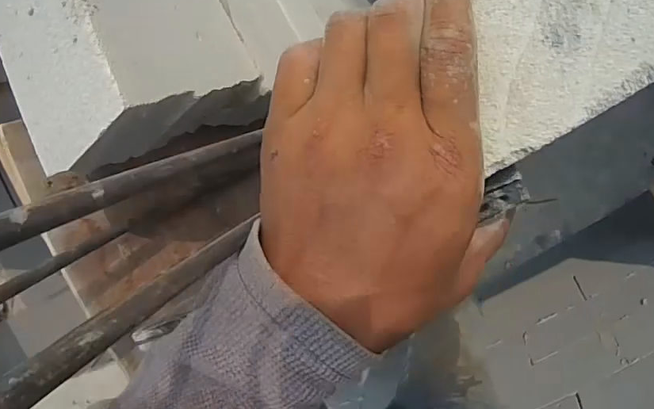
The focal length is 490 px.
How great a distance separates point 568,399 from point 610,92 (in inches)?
44.12

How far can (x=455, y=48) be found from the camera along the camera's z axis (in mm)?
166

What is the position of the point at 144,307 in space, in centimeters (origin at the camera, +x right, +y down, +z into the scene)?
(-5.4, 3.1, 13.6)

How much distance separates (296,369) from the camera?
0.183m

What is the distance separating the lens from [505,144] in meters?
0.189

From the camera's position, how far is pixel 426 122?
0.564 ft

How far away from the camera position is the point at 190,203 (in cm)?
39.6

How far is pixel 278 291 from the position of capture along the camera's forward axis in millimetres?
177

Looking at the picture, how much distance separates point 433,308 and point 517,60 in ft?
0.347

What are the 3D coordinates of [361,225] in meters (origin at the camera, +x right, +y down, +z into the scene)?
(0.012, 0.008, 0.176)

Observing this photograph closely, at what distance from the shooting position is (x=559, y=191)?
1213mm

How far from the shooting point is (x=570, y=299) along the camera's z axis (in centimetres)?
145.1

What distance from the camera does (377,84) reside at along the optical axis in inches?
6.90

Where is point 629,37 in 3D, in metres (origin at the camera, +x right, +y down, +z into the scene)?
(0.124, -0.067, 0.164)
